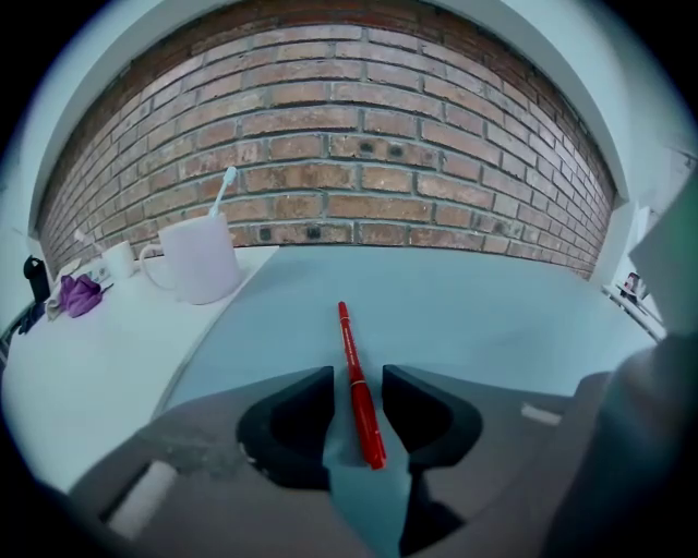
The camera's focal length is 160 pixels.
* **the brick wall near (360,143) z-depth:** 10.1 inches
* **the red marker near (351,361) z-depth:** 4.3 inches
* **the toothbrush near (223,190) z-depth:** 6.4 inches
